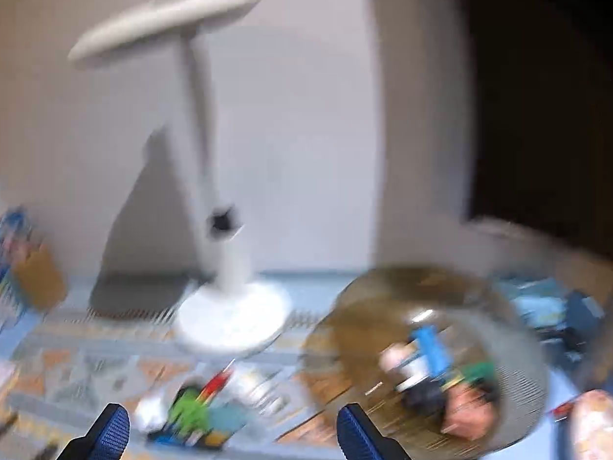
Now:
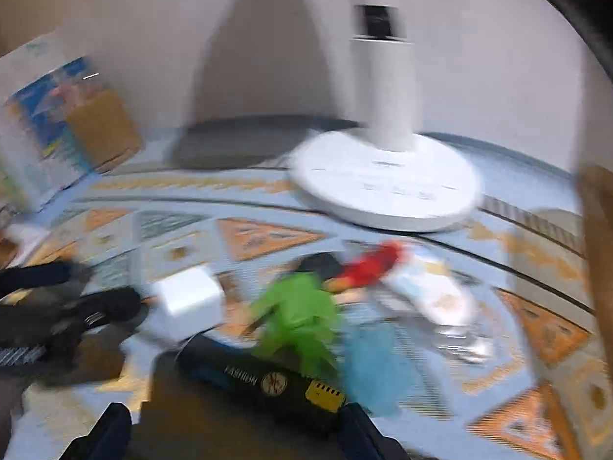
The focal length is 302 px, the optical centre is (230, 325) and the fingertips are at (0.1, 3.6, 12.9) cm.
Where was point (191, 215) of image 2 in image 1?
[118, 356]
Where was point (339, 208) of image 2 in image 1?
[202, 347]
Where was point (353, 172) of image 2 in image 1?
[210, 320]
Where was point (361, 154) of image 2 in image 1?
[215, 306]
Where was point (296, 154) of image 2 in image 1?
[176, 313]
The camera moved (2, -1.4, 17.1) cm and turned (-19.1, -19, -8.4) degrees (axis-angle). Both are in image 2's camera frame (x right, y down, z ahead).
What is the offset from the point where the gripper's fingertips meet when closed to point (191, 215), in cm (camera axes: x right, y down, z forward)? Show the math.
Match in image 1: (118, 356)
Lens distortion: too large to triangulate
Estimated depth ≈ 23.8 cm
Right of the camera ≈ -3.3 cm
Down from the camera ≈ -9.2 cm
From the fingertips = (right, down, depth) - fingertips = (-3.3, -9.2, 23.8) - (0.1, 3.6, 12.9) = (-3.4, -12.8, 10.9) cm
Between the fingers? no
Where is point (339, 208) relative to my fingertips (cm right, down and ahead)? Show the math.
Match in image 1: (202, 347)
Lens distortion: too large to triangulate
Estimated depth ≈ 17.5 cm
Right of the camera ≈ 7.0 cm
Down from the camera ≈ -7.5 cm
From the fingertips = (right, down, depth) - fingertips = (7.0, -7.5, 17.5) - (0.1, 3.6, 12.9) = (6.9, -11.1, 4.6) cm
Between the fingers? no
